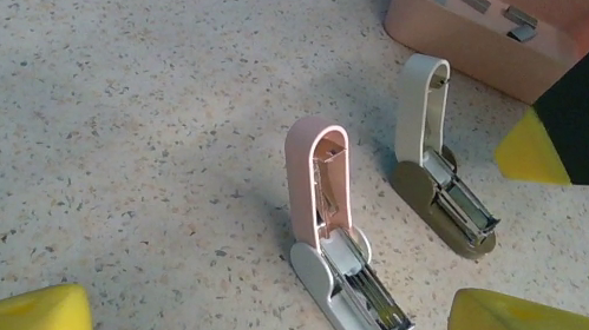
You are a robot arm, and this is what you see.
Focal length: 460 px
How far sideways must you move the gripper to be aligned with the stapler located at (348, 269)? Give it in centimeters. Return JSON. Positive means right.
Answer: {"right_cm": 3.5}
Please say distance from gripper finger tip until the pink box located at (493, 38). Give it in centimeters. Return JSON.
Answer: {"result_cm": 27.2}
